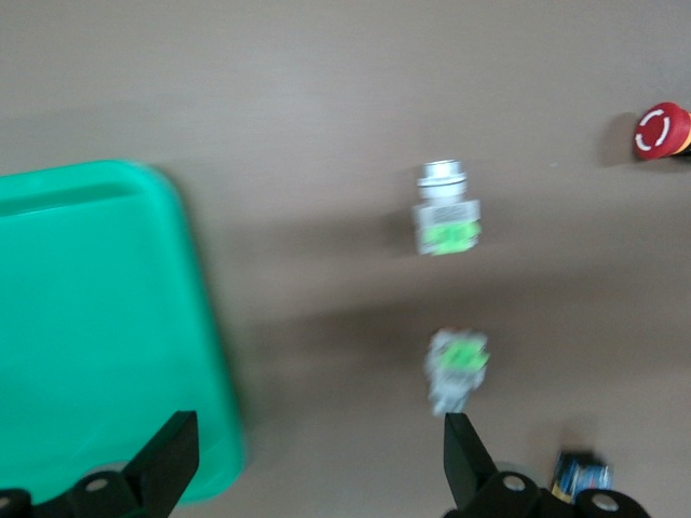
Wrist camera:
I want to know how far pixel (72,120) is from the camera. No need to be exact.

I'd say 29 centimetres.

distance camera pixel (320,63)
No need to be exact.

Roughly 29 centimetres from the viewpoint.

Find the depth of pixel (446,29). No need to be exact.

The depth is 29 centimetres.

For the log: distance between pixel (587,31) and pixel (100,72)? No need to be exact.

34 centimetres or so.

